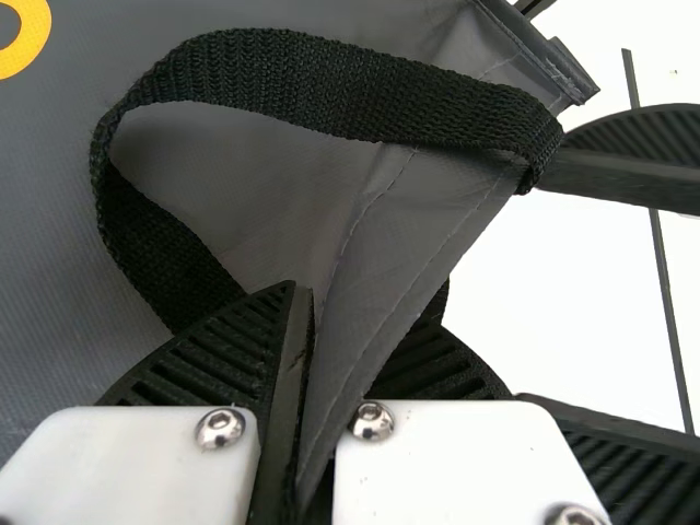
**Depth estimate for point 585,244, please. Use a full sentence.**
As far as I can tell, point 585,244 is 446 mm from the camera.

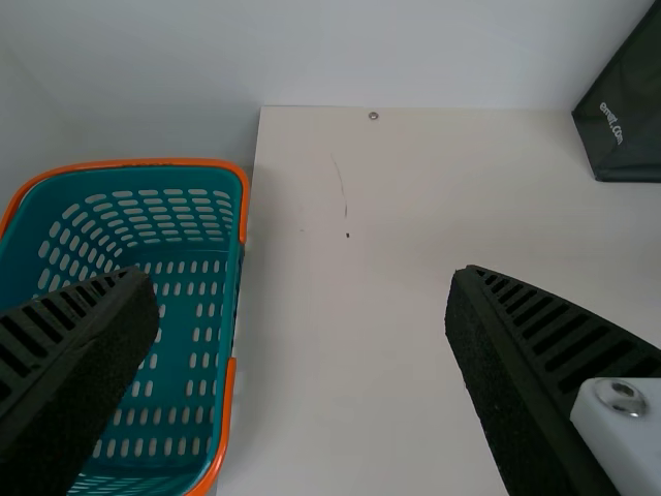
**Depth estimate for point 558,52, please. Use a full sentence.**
As far as I can tell, point 558,52 is 520 mm from the camera.

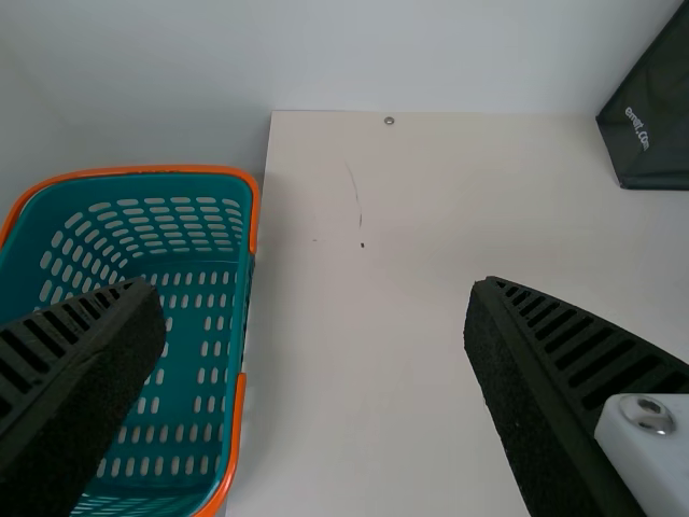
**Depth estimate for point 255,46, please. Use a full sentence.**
As far as I can tell, point 255,46 is 515 mm from the camera.

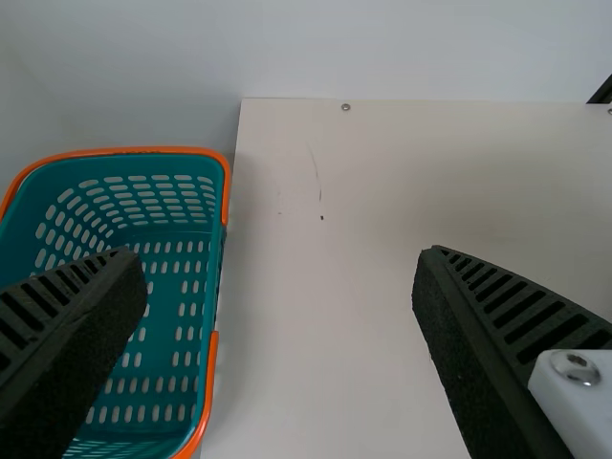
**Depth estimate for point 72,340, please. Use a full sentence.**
As far as I can tell, point 72,340 is 76 mm from the camera.

